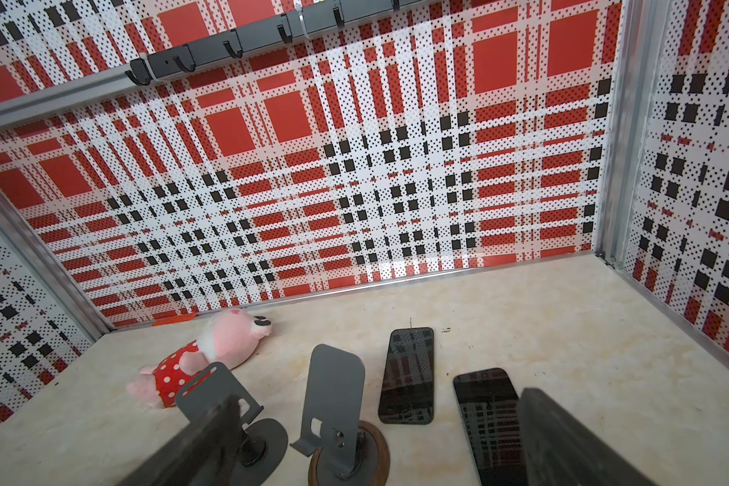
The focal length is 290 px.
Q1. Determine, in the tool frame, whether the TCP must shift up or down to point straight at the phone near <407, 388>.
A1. Down.

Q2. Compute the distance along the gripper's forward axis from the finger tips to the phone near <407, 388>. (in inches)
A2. 8.2 in.

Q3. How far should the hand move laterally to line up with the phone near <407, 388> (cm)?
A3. 4.1 cm right.

